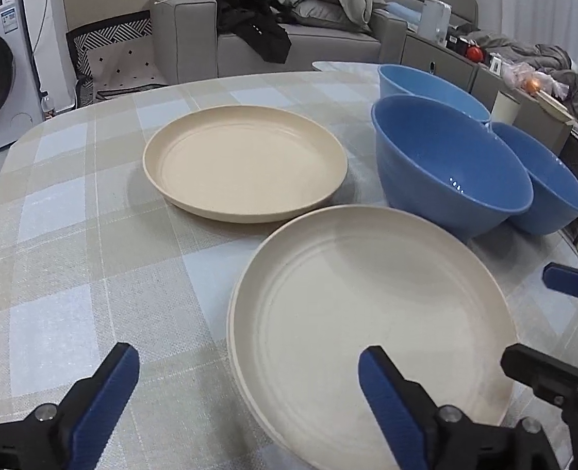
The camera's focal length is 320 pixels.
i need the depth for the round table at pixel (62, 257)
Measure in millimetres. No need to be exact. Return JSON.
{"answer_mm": 247}
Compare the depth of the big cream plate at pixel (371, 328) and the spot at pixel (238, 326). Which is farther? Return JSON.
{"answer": "big cream plate at pixel (371, 328)"}
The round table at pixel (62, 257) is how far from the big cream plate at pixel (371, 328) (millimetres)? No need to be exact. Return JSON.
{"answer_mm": 287}
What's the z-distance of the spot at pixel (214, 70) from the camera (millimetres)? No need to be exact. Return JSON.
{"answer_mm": 1562}
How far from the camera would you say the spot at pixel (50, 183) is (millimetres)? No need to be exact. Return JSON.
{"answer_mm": 319}
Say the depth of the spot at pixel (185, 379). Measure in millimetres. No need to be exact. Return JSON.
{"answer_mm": 196}
